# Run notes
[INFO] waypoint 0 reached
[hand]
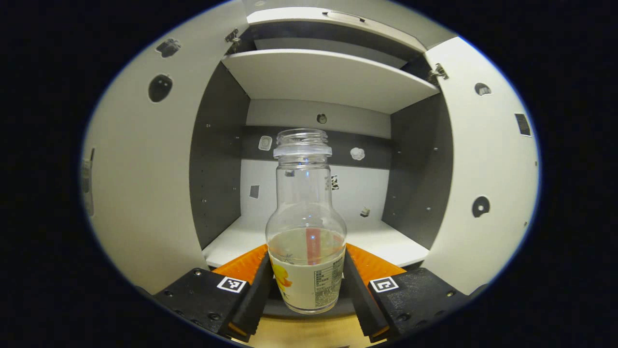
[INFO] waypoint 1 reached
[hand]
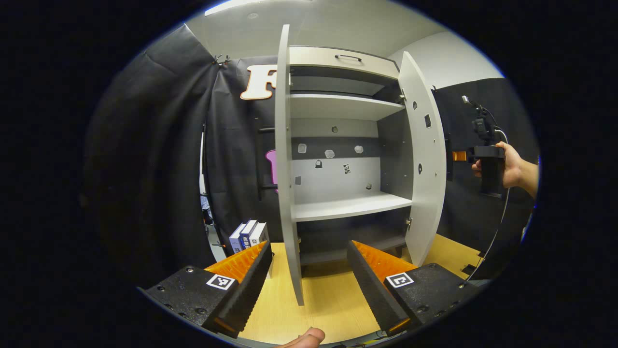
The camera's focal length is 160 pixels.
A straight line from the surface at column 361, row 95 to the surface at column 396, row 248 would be 0.888 m long.
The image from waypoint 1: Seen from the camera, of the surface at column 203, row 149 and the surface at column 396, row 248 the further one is the surface at column 203, row 149.
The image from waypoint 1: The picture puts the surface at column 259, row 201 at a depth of 0.789 m.
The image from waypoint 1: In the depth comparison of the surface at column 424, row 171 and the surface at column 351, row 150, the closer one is the surface at column 424, row 171.
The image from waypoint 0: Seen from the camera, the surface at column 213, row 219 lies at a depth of 0.271 m.
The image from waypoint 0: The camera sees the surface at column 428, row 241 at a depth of 0.235 m.
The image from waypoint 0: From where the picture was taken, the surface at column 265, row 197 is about 0.439 m away.
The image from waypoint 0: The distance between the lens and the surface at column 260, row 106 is 0.412 m.
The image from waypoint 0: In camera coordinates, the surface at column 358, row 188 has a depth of 0.456 m.
